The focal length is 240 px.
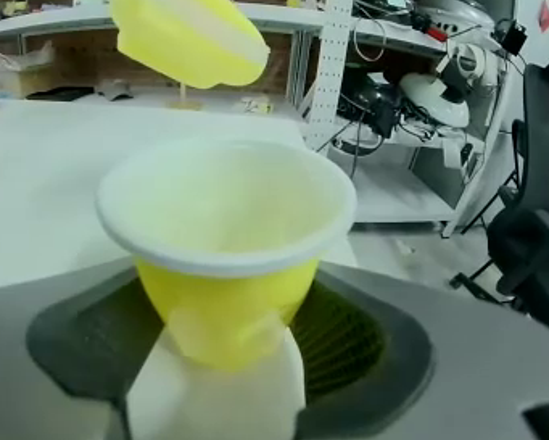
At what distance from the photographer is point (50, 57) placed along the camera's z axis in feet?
2.579

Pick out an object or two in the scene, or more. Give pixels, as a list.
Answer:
- yellow cup (224, 237)

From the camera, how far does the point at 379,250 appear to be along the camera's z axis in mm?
1378

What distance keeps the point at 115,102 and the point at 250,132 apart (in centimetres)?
98.5

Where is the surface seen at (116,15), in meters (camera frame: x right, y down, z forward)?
(-0.072, -0.091, 0.070)

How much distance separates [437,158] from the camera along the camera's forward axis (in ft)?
5.115

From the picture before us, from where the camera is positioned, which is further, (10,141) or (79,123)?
(79,123)

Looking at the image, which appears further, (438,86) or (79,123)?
(438,86)

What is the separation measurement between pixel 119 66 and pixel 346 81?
1.454 meters

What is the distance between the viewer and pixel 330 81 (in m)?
0.836

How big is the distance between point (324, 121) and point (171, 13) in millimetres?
950

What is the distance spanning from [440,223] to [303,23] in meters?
1.501

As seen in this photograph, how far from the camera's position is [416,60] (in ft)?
4.379

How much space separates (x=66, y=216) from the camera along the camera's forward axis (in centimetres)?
14.7

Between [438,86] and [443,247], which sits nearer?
[438,86]

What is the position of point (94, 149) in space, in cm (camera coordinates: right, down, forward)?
(-21.4, -7.3, 23.2)

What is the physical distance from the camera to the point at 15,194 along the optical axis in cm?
14.2

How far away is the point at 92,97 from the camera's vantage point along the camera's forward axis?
3.032ft
